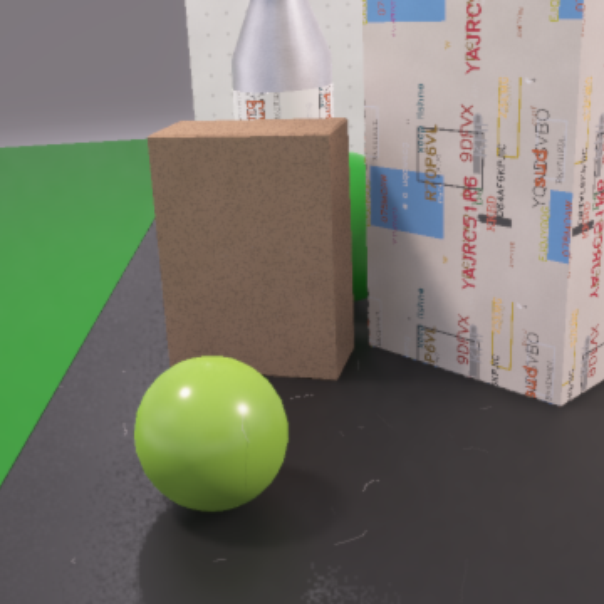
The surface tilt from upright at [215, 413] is 40 deg.
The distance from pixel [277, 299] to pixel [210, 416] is 4 in.
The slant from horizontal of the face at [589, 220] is 90 deg.
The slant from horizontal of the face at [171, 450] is 77 deg.
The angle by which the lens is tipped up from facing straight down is 70 deg.
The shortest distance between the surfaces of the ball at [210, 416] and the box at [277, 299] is 2 in.
